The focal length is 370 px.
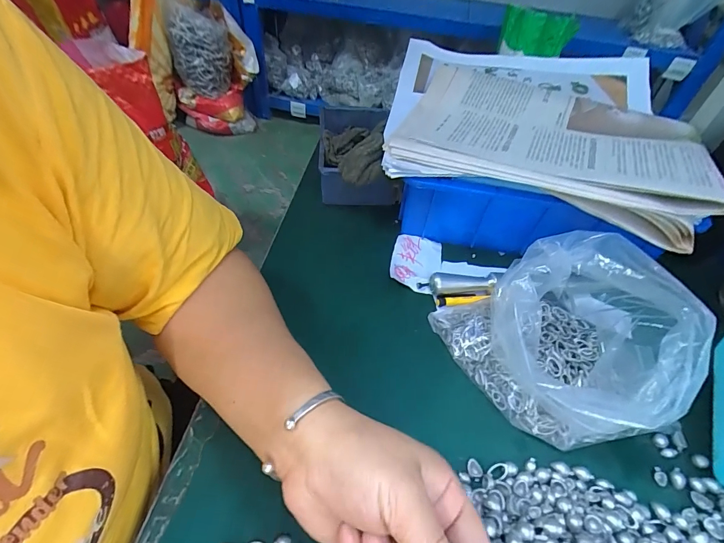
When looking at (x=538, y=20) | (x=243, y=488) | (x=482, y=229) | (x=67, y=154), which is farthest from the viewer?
(x=538, y=20)

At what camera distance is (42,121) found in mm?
148

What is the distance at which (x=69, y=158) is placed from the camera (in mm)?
159

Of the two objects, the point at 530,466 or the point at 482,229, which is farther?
the point at 482,229

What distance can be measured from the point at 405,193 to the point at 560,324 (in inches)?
7.40

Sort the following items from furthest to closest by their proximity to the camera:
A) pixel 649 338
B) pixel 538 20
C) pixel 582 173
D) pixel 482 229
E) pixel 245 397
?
pixel 538 20
pixel 482 229
pixel 582 173
pixel 649 338
pixel 245 397

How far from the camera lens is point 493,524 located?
0.226 metres

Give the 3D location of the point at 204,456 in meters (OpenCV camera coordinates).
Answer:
(-0.111, 0.130, 0.260)

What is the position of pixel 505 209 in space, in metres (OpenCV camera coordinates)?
(0.141, -0.061, 0.365)

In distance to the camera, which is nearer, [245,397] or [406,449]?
[406,449]

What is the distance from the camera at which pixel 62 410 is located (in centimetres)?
16.9

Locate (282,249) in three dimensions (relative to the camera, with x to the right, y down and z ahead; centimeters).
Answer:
(-7.9, -2.2, 36.8)

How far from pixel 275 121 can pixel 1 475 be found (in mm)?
2663

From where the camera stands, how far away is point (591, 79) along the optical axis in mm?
439

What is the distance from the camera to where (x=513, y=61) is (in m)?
0.476

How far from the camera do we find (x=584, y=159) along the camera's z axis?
1.095 feet

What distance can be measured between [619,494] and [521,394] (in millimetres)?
87

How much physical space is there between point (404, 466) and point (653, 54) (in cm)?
171.4

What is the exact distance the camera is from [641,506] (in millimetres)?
255

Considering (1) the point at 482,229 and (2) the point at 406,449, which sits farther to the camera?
(1) the point at 482,229

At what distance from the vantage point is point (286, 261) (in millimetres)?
361

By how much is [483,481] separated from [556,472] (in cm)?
5.7

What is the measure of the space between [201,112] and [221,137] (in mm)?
236
